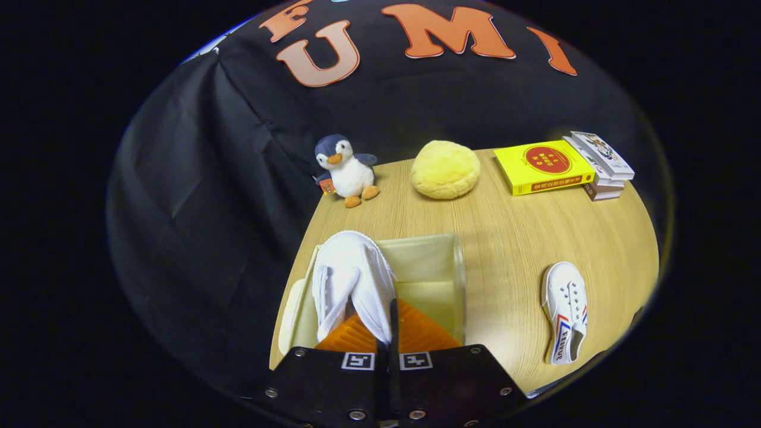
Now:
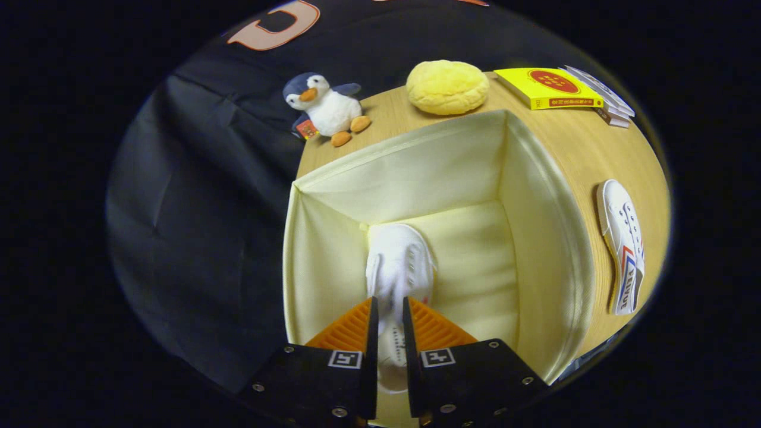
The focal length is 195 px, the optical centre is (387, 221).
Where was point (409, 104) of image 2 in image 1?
[411, 183]
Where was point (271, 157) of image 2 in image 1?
[289, 192]
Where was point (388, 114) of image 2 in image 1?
[394, 187]
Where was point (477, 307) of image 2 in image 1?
hidden
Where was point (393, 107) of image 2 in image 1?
[400, 180]
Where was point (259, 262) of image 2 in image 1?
[253, 281]
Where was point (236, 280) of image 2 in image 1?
[229, 289]
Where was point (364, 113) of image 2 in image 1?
[375, 182]
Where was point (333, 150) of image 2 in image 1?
[344, 210]
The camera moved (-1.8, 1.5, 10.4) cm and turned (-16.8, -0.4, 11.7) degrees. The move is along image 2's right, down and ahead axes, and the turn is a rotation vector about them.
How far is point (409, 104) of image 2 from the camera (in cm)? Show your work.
Same point in image 1: (411, 183)
Lens distortion: too large to triangulate
Estimated depth ≈ 36.5 cm
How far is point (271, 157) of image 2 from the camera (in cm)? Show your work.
Same point in image 1: (289, 192)
Lens distortion: too large to triangulate
Estimated depth ≈ 69.0 cm
